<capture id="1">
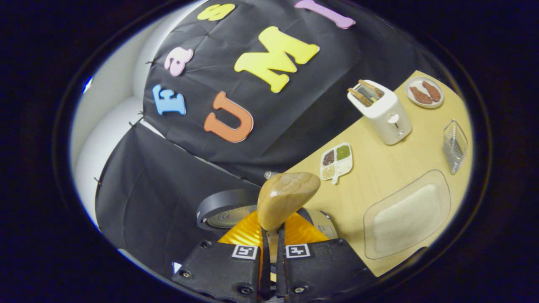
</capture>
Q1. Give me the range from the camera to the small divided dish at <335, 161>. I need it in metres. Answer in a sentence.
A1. The scene depth at the small divided dish at <335, 161> is 0.52 metres.

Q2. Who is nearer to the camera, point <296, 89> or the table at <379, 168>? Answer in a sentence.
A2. Between the table at <379, 168> and point <296, 89>, the nearer to the camera turns out to be the table at <379, 168>.

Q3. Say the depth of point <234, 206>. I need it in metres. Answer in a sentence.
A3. The scene depth at point <234, 206> is 0.20 metres.

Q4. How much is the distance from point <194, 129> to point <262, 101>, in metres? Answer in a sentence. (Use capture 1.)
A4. Point <262, 101> lies at a distance from point <194, 129> of about 0.48 metres.

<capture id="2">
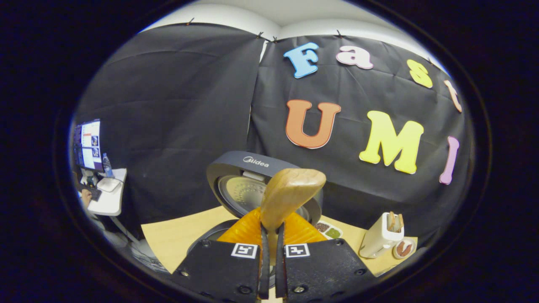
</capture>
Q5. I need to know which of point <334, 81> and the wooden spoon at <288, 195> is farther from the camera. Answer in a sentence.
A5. Comparing point <334, 81> with the wooden spoon at <288, 195>, the object at greater depth is point <334, 81>.

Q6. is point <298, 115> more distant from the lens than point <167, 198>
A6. no

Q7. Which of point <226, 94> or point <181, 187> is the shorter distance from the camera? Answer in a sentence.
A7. Between point <226, 94> and point <181, 187>, the one more in the foreground is point <226, 94>.

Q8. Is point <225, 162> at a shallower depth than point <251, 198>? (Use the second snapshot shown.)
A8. yes

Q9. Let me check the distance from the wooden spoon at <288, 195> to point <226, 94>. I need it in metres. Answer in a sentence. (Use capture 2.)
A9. The distance of the wooden spoon at <288, 195> from point <226, 94> is about 0.90 metres.

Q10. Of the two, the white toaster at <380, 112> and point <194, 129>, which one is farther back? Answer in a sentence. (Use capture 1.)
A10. Of the pair the white toaster at <380, 112> and point <194, 129>, the one farther out is point <194, 129>.

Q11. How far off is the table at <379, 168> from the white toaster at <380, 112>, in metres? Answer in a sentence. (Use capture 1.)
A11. The actual distance between the white toaster at <380, 112> and the table at <379, 168> is close to 0.21 metres.

